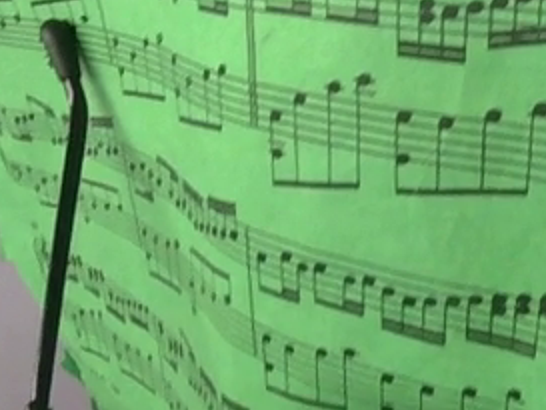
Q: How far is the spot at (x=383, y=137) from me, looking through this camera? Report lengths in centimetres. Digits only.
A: 10.5
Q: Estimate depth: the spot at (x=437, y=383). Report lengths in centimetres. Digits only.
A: 11.3
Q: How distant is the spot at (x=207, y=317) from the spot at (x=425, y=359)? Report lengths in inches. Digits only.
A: 1.9
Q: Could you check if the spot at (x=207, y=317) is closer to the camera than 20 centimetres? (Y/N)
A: Y.
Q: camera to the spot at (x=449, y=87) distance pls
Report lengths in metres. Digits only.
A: 0.097
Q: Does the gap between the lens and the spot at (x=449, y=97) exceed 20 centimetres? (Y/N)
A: N.
